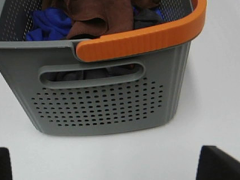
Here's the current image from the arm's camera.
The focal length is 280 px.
| range to the dark brown towel at (97,1) from gripper tips (mm) | 372 |
| the blue cloth at (51,24) lateral side | left |
| the blue cloth at (51,24) camera depth (mm) | 481 |
